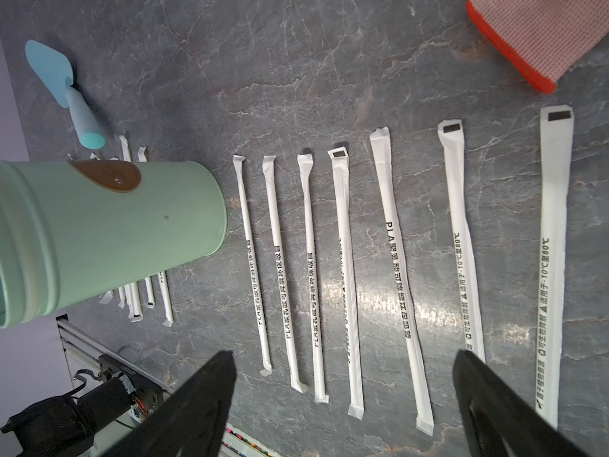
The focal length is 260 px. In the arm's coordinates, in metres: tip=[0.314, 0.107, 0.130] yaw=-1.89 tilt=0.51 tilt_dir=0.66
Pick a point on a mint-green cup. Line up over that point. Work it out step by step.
Mint-green cup: at (69, 238)
Spot straight below the gripper: (406, 266)
Error right in the image: about -0.202 m
Error up in the image: about 0.024 m
Image right, in the arm's axes = (cos(yaw), sin(yaw)) = (cos(-1.89), sin(-1.89)) = (-0.314, -0.949)
Image up, in the arm's axes = (-sin(yaw), cos(yaw)) = (0.949, -0.314)
Move = error right * image right + error up * image up = -0.202 * (-0.314, -0.949) + 0.024 * (0.949, -0.314) = (0.086, 0.184) m
Target = tip + move = (0.314, 0.107) + (0.086, 0.184) = (0.400, 0.291) m
Distance to move = sqrt(0.086^2 + 0.184^2) = 0.203 m
Already lined up (within 0.02 m)? 0.203 >= 0.02, so no
